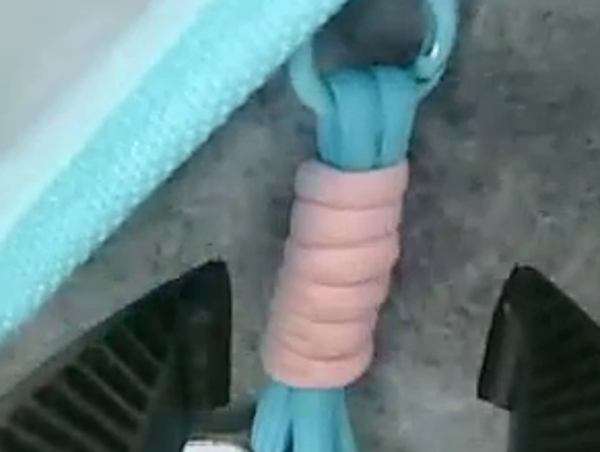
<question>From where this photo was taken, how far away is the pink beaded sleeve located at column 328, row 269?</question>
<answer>Close to 12.4 cm.</answer>
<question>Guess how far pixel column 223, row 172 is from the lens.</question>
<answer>12.9 cm from the camera.</answer>
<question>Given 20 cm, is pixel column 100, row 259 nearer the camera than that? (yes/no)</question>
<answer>Yes.</answer>
